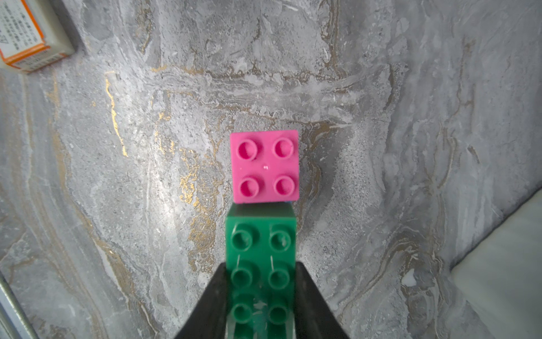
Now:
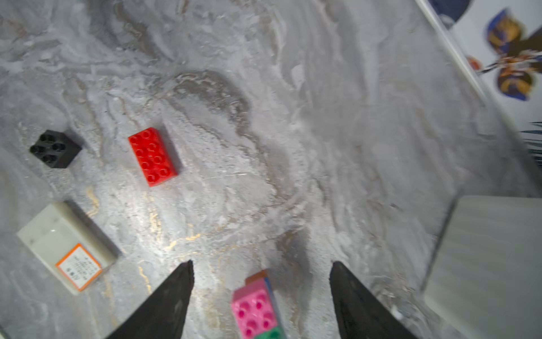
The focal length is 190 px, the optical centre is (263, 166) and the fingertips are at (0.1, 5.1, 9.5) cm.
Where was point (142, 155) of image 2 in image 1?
out of view
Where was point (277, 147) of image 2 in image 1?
out of view
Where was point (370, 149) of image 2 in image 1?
[481, 56]
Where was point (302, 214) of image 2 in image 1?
[352, 107]
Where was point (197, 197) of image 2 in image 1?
[216, 13]
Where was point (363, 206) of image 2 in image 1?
[434, 134]
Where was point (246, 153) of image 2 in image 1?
out of view
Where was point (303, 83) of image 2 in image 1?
out of view
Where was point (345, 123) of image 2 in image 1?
[466, 1]
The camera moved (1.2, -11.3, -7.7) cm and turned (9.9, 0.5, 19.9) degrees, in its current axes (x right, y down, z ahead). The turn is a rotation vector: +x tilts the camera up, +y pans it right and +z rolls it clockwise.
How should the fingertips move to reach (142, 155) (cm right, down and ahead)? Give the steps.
Match in image 1: out of view, so can't triangulate
Depth by eye ≈ 23.3 cm
Right of the camera ≈ -14.8 cm
Down from the camera ≈ -1.2 cm
From the fingertips = (right, down, depth) − fingertips = (-14.8, -1.2, 23.3) − (0.1, 5.1, 9.5) = (-14.9, -6.3, 13.8) cm
Between the fingers? no
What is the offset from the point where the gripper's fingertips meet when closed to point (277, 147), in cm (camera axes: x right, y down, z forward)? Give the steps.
Match in image 1: out of view, so can't triangulate
Depth by eye ≈ 27.4 cm
Right of the camera ≈ 2.1 cm
Down from the camera ≈ -2.6 cm
From the fingertips = (right, down, depth) − fingertips = (2.1, -2.6, 27.4) − (0.1, 5.1, 9.5) = (2.0, -7.7, 17.9) cm
Between the fingers? no
